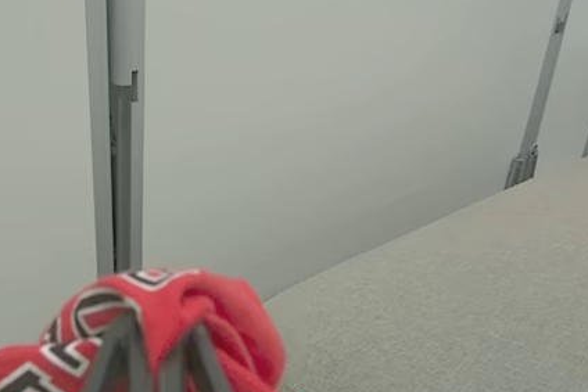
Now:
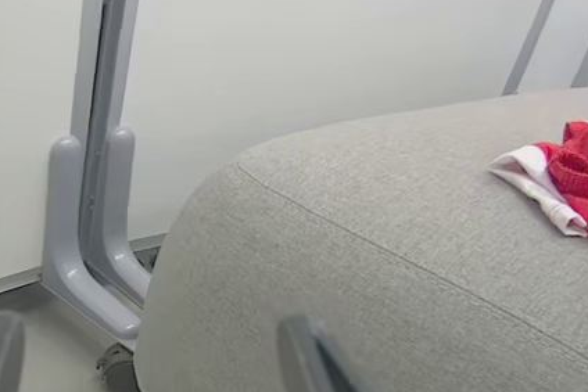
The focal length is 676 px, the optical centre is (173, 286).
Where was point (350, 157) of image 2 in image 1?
[329, 330]
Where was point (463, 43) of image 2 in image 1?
[469, 120]
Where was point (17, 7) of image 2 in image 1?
[38, 207]
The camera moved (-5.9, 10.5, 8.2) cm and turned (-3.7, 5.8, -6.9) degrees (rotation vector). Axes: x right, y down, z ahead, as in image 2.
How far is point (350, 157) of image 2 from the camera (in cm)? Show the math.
Match in image 1: (329, 330)
Lens distortion: small
With the camera's turn undone = (329, 330) rotated by (3.7, -5.8, 6.9) degrees = (254, 300)
Disparity in y = 300 - 157 = 143 px
Pixels from centre = 300 - 286 = 14 px
Depth = (focal length * move down - pixels from centre * move ahead) / disparity = (676 * 10.5 - 14 * 8.2) / 143 = (7098 - 114.8) / 143 = 6983.2 / 143 = 48.8 cm
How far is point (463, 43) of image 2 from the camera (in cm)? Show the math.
Match in image 1: (469, 120)
Lens distortion: small
With the camera's turn undone = (469, 120) rotated by (3.7, -5.8, 6.9) degrees = (414, 113)
Disparity in y = 113 - 43 = 70 px
Pixels from centre = 113 - 286 = -173 px
Depth = (focal length * move down - pixels from centre * move ahead) / disparity = (676 * 10.5 - (-173) * 8.2) / 70 = (7098 - (-1418.6)) / 70 = 8516.6 / 70 = 121.7 cm
